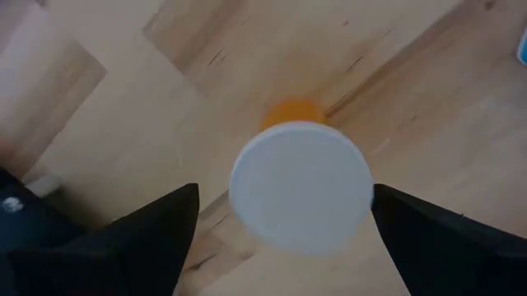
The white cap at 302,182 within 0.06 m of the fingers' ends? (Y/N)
Y

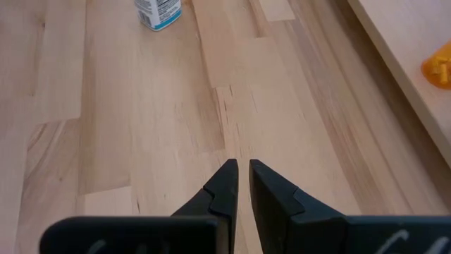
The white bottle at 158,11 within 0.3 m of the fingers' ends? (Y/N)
Y

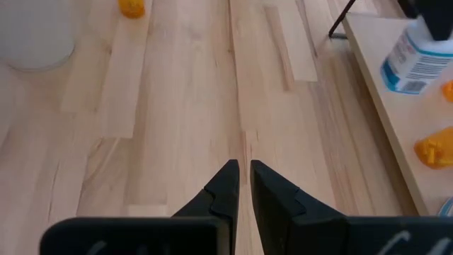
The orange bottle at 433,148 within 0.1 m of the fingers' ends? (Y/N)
N

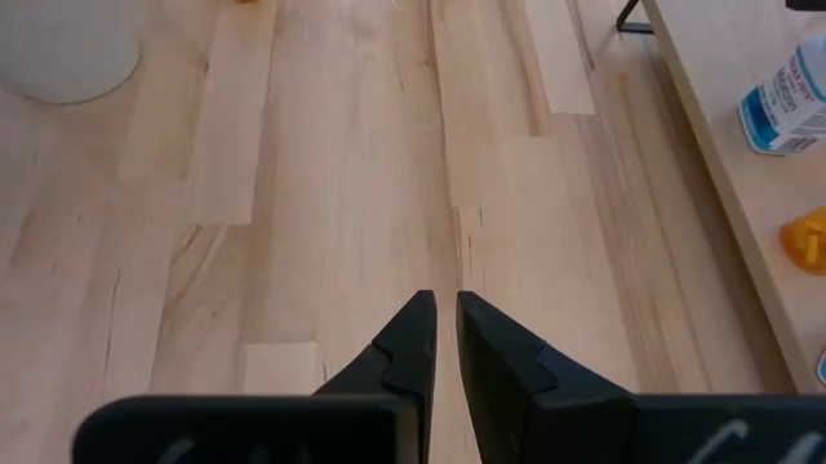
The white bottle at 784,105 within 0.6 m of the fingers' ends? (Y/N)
Y

